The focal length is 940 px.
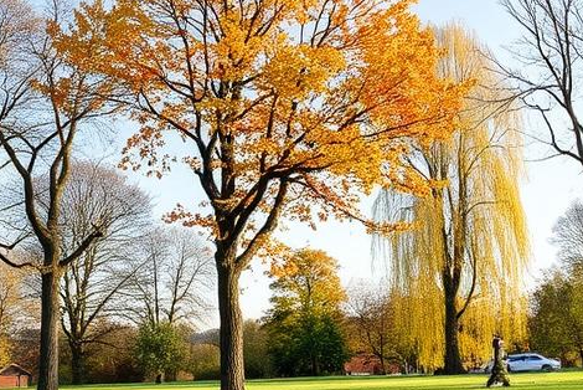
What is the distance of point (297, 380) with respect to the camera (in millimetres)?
56898

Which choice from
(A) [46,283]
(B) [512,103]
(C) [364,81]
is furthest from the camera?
(B) [512,103]

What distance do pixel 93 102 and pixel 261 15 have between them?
5.02 meters

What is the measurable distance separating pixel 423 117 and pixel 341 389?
15.6 m

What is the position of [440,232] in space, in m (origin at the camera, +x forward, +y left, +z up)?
(44.62, -6.81, -1.71)

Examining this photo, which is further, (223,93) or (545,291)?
(545,291)

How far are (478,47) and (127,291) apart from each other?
3846cm

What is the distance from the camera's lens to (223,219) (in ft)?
83.1

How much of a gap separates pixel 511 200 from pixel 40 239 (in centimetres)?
2134

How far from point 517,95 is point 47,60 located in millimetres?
16538

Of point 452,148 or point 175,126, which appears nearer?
point 175,126

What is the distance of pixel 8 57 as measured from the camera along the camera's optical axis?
33805 millimetres

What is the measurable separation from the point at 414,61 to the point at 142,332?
1998 inches

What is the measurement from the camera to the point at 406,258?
1782 inches

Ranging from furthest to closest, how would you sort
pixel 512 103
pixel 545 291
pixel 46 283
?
pixel 545 291, pixel 512 103, pixel 46 283

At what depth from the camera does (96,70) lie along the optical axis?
23297 mm

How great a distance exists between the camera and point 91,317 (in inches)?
2781

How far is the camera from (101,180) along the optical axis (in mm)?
61758

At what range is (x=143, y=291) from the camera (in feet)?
246

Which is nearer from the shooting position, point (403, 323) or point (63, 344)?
point (403, 323)

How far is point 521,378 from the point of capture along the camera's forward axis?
41.5 meters

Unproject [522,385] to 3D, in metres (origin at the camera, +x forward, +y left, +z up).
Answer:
(32.02, -7.46, -6.18)

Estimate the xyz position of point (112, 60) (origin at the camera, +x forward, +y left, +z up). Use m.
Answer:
(23.01, 4.46, 3.35)
